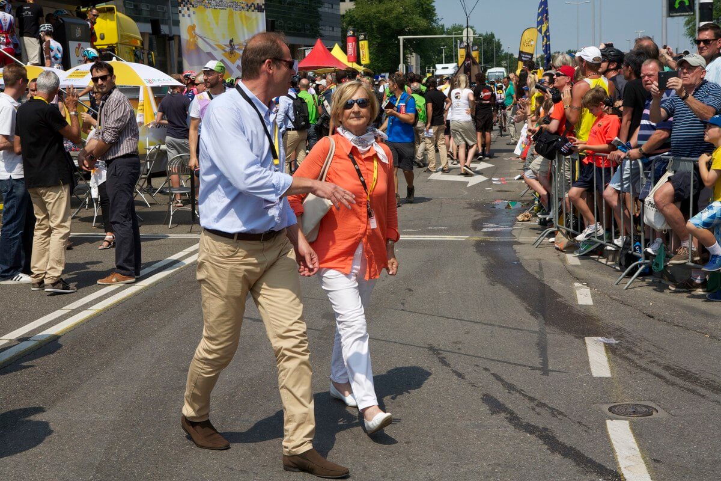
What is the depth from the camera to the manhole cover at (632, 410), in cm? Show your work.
Edge pixels: (607, 410), (658, 410)
Real size across the view ≈ 28.8 cm
Size in the image = 658 − 607 = 51 px
Focal length ≈ 850 px
Depth = focal length × real size / size in the image = 850 × 28.8 / 51 = 480.0 cm
